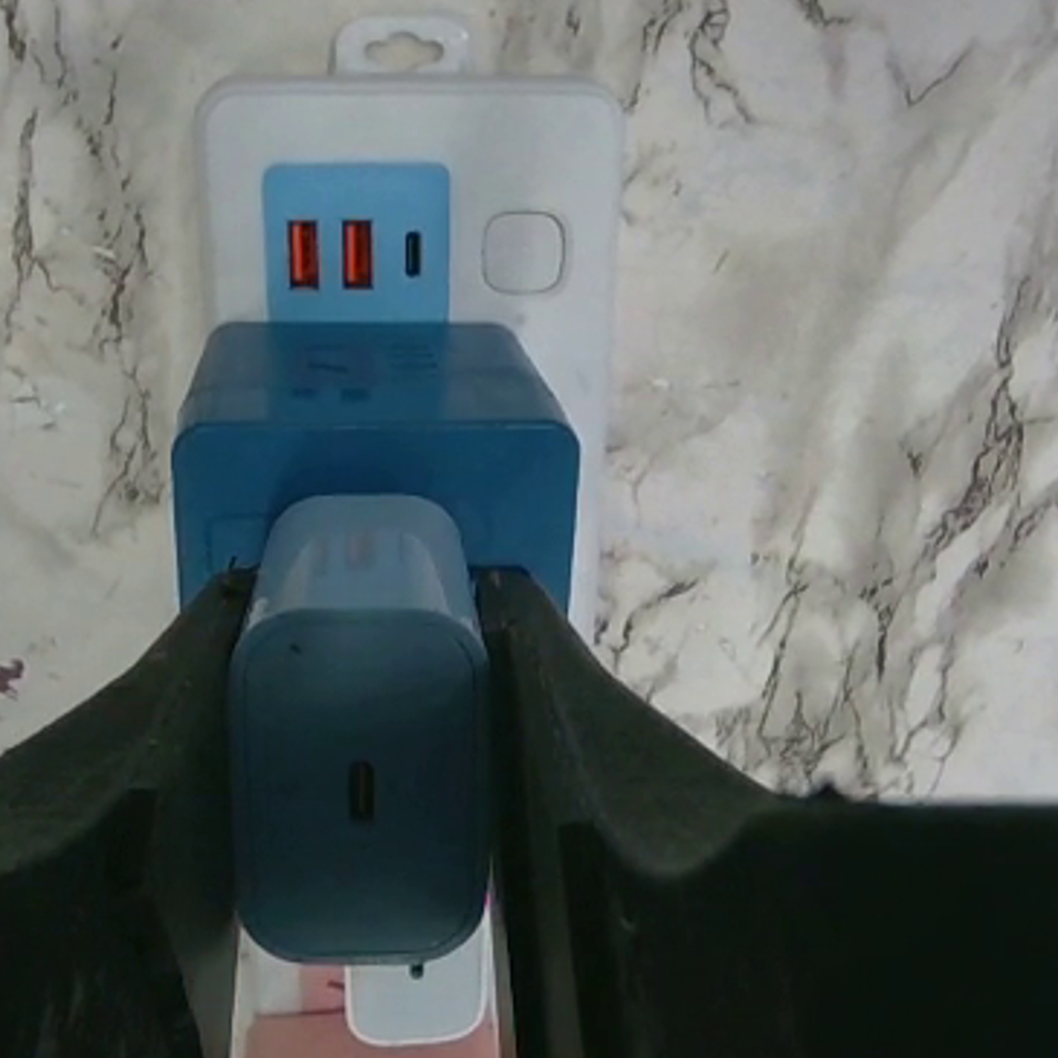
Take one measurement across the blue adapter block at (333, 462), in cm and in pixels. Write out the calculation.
True span ≈ 5.8 cm
Endpoints: (172, 461), (578, 464)
Span in the image = √((578 − 172)² + (464 − 461)²) = 406 px
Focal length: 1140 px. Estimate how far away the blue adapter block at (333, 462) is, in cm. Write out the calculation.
Distance = focal length × true span / span in the image = 1140 × 5.8 / 406 = 16.3 cm
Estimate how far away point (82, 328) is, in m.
0.24
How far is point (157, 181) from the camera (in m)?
0.23
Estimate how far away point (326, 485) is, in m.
0.16
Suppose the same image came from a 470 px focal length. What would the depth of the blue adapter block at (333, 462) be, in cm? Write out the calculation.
Distance = focal length × true span / span in the image = 470 × 5.8 / 406 = 6.7 cm
